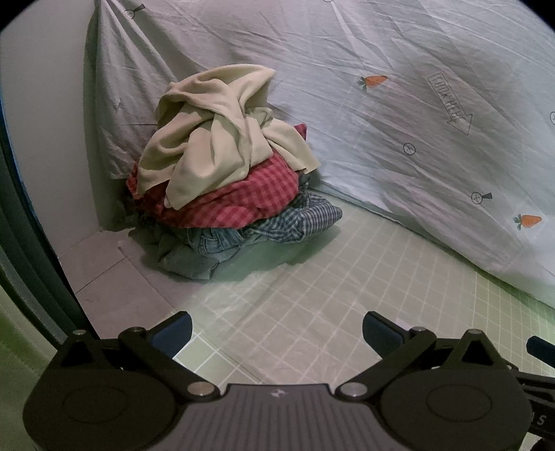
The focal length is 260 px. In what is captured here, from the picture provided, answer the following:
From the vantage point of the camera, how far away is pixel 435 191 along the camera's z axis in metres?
0.487

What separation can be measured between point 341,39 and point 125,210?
63.4cm

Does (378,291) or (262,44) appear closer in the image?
(378,291)

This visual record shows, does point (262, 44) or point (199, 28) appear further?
point (262, 44)

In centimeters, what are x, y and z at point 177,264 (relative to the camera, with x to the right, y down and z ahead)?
(-16.6, 3.7, 40.4)

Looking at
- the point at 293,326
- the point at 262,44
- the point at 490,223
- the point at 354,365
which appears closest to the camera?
the point at 354,365

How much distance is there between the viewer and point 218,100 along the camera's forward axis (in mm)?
332

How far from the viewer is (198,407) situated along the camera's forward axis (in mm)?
49

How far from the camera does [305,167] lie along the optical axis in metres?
0.441

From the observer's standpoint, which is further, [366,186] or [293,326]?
[366,186]

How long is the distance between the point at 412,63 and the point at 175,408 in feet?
2.029

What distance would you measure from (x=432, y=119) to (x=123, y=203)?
0.699 m

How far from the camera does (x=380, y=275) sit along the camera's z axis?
44.0cm

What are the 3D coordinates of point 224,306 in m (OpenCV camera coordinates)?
(-0.081, 0.097, 0.377)

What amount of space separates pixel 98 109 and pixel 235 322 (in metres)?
0.473

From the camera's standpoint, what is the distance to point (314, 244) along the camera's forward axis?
49.8 centimetres

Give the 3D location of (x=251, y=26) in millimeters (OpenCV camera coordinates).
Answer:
(-63, -510, 448)

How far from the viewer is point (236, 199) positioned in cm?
37.0

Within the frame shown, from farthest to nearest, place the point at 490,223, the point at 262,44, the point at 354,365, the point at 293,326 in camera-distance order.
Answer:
the point at 262,44, the point at 490,223, the point at 293,326, the point at 354,365

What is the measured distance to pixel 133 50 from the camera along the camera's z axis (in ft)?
1.120

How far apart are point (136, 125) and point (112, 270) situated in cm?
28.8

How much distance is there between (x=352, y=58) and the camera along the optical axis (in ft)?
1.508

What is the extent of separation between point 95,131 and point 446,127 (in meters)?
0.733
